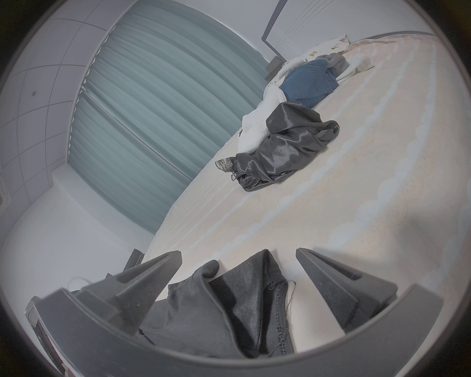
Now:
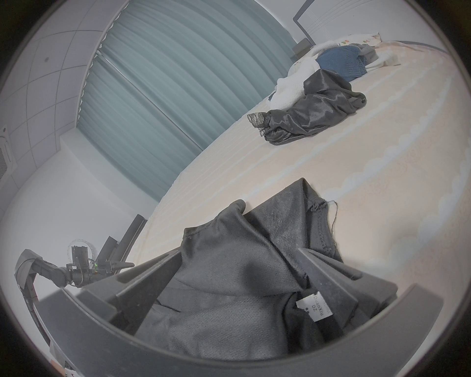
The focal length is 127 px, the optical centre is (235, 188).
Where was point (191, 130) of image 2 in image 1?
[178, 162]
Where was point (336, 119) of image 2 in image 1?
[303, 162]
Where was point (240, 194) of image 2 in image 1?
[214, 250]
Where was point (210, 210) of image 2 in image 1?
[192, 262]
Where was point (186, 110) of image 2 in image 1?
[171, 143]
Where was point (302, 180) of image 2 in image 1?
[264, 251]
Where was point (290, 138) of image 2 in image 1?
[259, 185]
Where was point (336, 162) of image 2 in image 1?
[301, 225]
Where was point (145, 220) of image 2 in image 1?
[142, 254]
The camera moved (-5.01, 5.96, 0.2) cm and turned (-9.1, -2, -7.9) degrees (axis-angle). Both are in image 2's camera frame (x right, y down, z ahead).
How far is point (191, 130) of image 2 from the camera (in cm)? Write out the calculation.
Match in image 1: (178, 162)
Lens distortion: small
With the camera's turn undone = (178, 162) rotated by (9.1, 2, 7.9) degrees = (186, 133)
Shift in x = 186 - 191 = -5 px, too small to triangulate
Estimated depth ~ 146.1 cm
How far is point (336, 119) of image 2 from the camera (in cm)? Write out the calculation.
Match in image 1: (303, 162)
Lens distortion: too large to triangulate
Estimated depth ~ 15.3 cm
